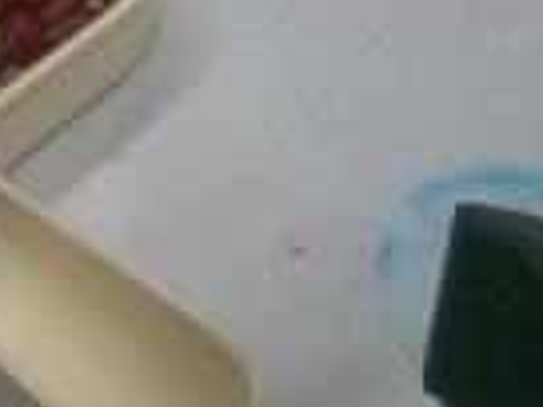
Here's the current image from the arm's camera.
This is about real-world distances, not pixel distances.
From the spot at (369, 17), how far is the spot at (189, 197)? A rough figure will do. roughly 6 centimetres
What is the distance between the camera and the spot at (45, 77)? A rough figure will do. roughly 16 centimetres
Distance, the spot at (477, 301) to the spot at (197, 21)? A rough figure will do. roughly 12 centimetres
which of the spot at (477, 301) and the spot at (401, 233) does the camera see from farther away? the spot at (401, 233)
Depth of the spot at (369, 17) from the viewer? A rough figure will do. roughly 20 centimetres
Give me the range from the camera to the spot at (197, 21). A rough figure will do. roughly 20 centimetres
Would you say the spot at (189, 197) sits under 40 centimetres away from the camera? yes
